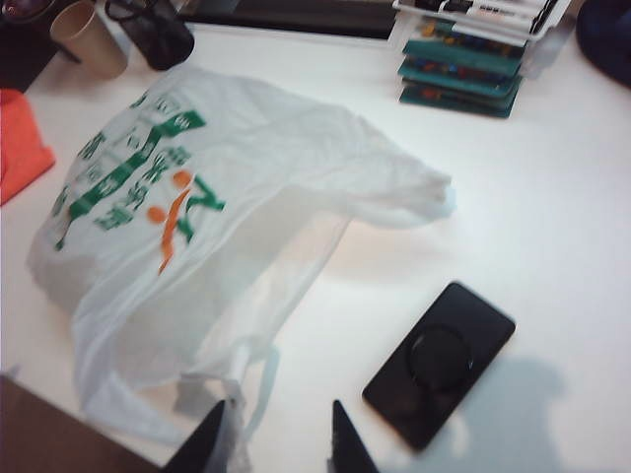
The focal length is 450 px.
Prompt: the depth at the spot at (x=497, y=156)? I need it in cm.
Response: 49.2

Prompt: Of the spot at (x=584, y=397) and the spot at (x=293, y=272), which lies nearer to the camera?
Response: spot at (x=584, y=397)

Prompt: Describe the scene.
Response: A white plastic bag with green and orange printing lies on a white tabletop, with a flat black rectangular device to its right. Behind them are a tan cup, a dark mug and a stack of teal containers. Dark gripper fingers show at the bottom edge.

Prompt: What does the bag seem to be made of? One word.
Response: Plastic

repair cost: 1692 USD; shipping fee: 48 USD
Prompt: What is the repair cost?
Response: 1692 USD

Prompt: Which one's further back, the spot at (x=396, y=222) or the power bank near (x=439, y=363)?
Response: spot at (x=396, y=222)

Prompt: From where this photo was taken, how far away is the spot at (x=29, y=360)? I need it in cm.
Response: 54.2

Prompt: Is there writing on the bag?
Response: Yes, there is.

